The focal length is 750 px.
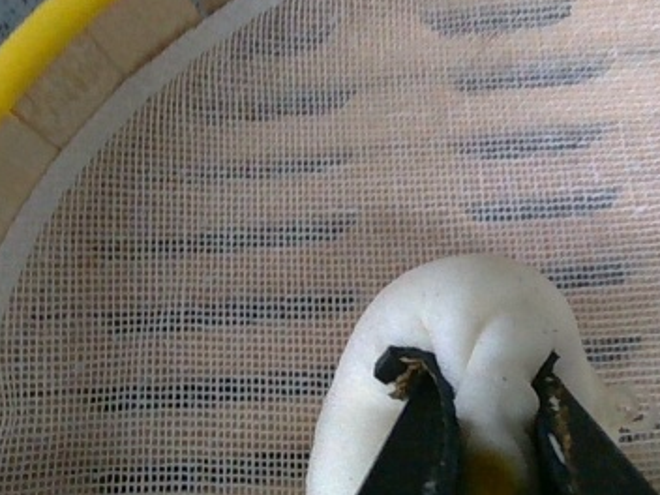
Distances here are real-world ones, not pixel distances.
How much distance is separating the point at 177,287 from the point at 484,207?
0.183 ft

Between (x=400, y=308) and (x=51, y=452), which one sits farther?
(x=51, y=452)

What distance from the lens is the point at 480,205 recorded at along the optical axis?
0.439 ft

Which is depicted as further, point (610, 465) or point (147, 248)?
point (147, 248)

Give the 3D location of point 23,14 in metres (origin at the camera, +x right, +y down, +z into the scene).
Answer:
(-0.075, -0.057, 0.191)

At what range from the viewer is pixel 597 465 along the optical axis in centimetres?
7.2

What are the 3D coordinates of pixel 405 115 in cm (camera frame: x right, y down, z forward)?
(1.4, -2.5, 13.9)

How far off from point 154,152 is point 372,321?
5.4cm

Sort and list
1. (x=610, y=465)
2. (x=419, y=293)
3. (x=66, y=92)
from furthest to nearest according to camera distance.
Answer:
(x=66, y=92) > (x=419, y=293) > (x=610, y=465)

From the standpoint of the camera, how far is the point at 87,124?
5.03 inches

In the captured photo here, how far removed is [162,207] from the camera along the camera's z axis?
135 millimetres

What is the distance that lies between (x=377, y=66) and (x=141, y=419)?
7.5 cm

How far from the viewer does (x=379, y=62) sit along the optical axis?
0.140 meters

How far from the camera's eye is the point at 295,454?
0.124 meters

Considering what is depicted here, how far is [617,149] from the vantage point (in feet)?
0.437

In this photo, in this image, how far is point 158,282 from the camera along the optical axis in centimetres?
13.3

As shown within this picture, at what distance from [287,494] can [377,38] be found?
82 mm

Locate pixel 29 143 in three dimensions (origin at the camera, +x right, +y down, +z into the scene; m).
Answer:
(-0.046, -0.016, 0.120)

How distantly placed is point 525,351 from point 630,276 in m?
0.052

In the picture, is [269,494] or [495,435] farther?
[269,494]

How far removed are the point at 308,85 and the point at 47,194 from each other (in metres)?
0.048

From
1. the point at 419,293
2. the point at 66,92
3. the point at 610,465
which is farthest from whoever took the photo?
the point at 66,92

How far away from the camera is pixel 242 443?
4.97 inches
